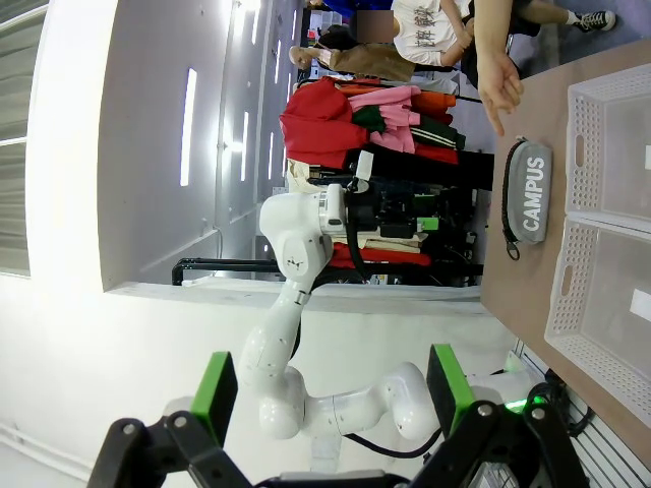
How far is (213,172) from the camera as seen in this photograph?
12.279 ft

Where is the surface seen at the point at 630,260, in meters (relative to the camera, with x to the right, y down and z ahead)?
(0.453, 0.016, 0.415)

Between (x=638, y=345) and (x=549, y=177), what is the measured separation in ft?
1.261

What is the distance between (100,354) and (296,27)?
20.507 feet

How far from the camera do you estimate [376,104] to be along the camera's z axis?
171.7 centimetres

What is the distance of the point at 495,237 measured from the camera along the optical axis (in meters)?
0.899

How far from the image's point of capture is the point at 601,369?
16.06 inches

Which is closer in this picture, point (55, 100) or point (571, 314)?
point (571, 314)

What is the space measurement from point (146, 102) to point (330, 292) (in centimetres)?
175.7

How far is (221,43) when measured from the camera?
334.1 centimetres

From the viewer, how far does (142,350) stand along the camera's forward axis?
1884 mm

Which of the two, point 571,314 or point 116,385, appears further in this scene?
point 116,385

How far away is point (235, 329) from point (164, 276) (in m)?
1.198

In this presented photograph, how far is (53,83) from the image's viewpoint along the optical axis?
1584 mm

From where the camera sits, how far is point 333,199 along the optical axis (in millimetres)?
637

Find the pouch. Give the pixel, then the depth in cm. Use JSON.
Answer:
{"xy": [529, 192], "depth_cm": 66.4}

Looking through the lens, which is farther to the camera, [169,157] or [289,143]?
[169,157]

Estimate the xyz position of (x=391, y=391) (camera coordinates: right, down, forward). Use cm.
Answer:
(16.1, 35.2, 86.1)
